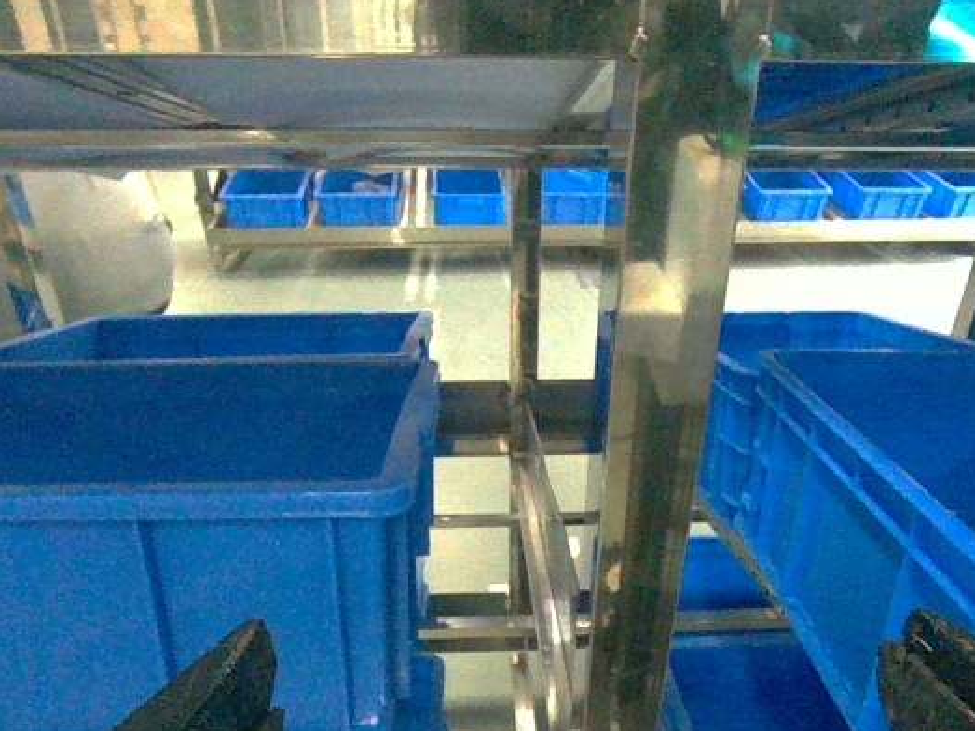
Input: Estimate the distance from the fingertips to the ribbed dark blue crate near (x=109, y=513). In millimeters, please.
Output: 341 millimeters
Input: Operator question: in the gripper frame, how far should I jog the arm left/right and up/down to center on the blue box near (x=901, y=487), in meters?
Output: 0.195 meters to the right, 0.147 meters down
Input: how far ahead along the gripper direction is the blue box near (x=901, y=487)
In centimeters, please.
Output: 26.3 centimeters
